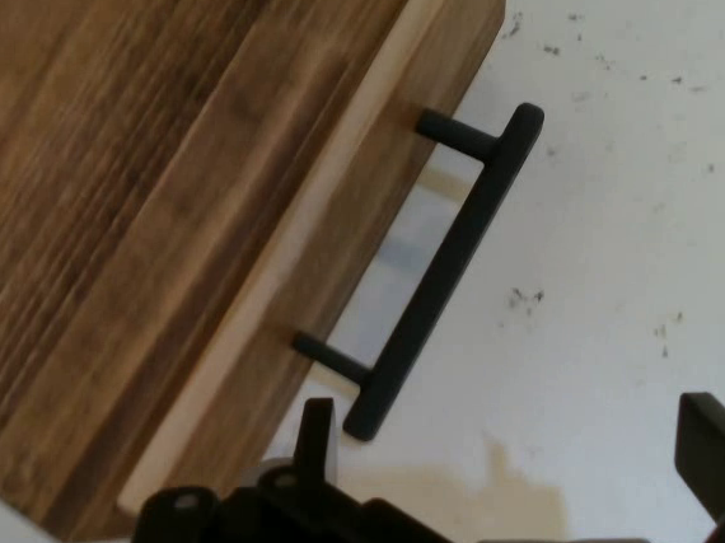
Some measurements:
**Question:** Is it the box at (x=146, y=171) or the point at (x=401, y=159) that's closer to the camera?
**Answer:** The box at (x=146, y=171).

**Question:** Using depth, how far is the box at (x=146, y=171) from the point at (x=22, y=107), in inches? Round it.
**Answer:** 3 inches.

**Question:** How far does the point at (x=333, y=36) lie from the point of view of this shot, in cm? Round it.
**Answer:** 33 centimetres.

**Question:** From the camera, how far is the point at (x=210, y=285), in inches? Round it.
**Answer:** 12 inches.

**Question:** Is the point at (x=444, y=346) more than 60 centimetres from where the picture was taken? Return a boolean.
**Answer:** False

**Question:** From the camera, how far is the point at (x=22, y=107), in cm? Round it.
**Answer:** 35 centimetres.

